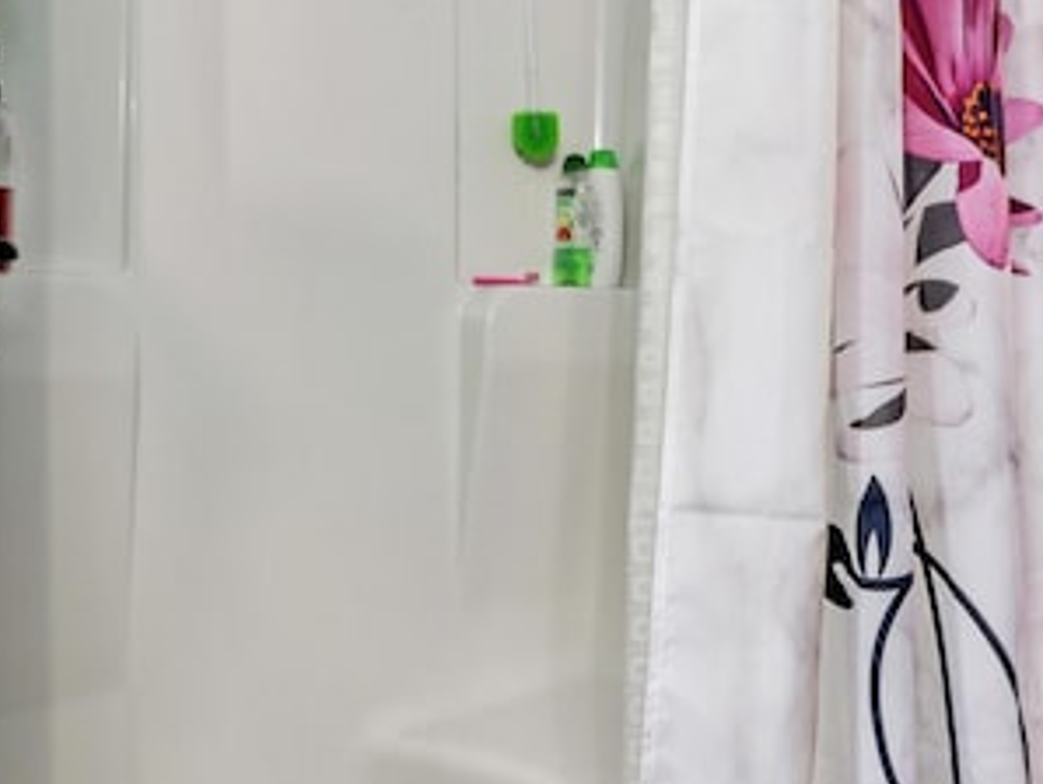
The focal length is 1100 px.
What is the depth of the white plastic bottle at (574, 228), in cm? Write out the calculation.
Endpoints: (577, 152), (570, 286)
Actual size ≈ 17.6 cm
Size in pixels = √((577 − 570)² + (286 − 152)²) = 134 px
Depth = focal length × actual size ÷ size in pixels = 1100 × 17.6 ÷ 134 = 144.5 cm
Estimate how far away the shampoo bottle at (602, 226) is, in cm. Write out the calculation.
Endpoints: (601, 146), (607, 288)
Actual size ≈ 18.4 cm
Size in pixels = √((607 − 601)² + (288 − 146)²) = 142 px
Depth = focal length × actual size ÷ size in pixels = 1100 × 18.4 ÷ 142 = 142.5 cm
